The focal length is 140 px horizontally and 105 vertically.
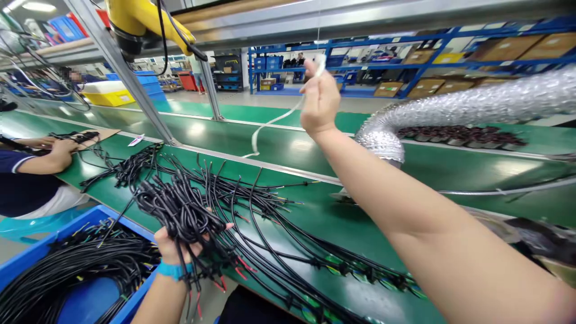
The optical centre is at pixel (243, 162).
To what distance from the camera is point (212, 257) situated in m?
0.257

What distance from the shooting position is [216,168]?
562 millimetres

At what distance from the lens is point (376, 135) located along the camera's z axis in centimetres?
36.6

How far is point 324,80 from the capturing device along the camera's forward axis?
205 millimetres

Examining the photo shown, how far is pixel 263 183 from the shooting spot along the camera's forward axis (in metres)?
0.642

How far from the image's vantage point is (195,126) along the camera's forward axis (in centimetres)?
116.3

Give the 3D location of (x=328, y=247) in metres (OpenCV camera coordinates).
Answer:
(0.186, 0.249, 0.313)

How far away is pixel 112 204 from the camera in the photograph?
1.543ft

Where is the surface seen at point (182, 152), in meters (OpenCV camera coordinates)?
(-0.296, -0.067, 0.688)

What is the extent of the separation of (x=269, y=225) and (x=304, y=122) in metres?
0.357

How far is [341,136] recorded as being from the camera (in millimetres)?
228

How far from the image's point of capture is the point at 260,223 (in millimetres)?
397

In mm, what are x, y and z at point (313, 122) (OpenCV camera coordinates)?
(115, -86, 232)
